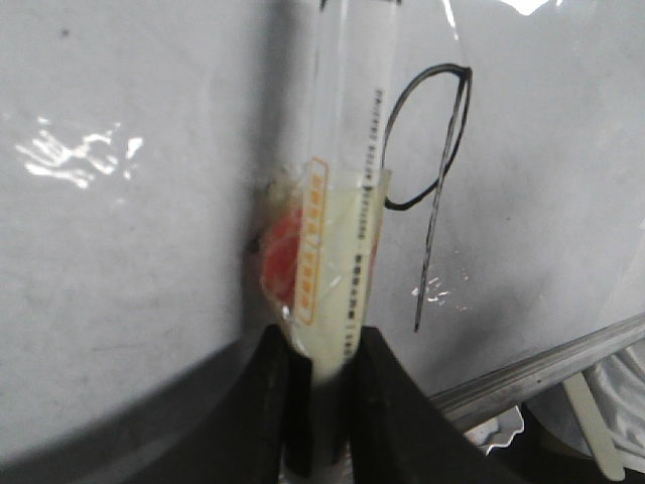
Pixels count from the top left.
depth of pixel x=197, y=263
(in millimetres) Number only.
111

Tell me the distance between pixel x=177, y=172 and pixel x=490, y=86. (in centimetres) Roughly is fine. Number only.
11

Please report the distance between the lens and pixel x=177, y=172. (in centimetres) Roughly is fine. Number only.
10

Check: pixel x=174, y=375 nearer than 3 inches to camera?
no

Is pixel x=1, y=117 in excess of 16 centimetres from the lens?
no

